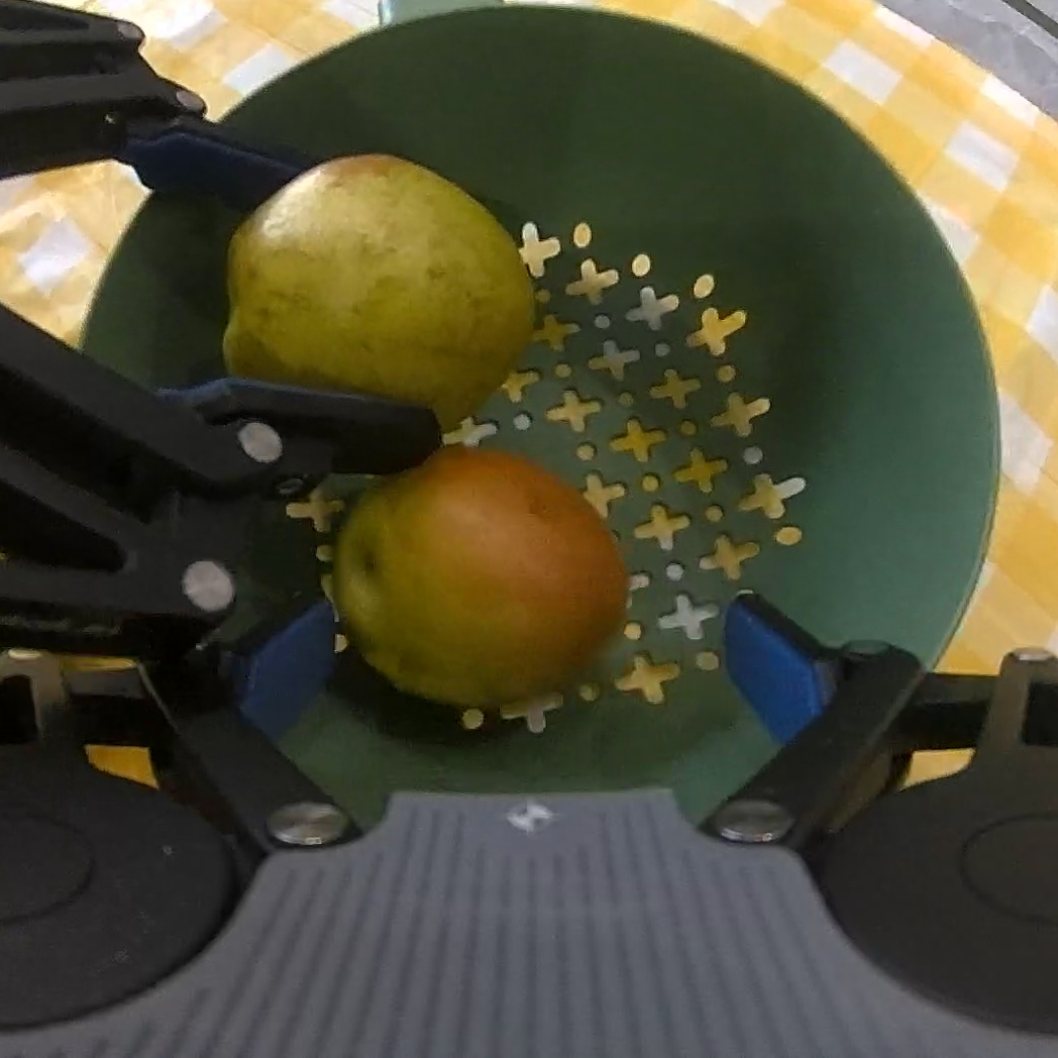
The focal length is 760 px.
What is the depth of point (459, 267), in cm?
14.6
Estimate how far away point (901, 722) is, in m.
0.08
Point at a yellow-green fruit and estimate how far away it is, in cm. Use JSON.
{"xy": [378, 281], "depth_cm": 13.9}
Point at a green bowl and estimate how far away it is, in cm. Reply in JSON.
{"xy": [758, 362], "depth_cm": 21.5}
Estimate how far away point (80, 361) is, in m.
0.09
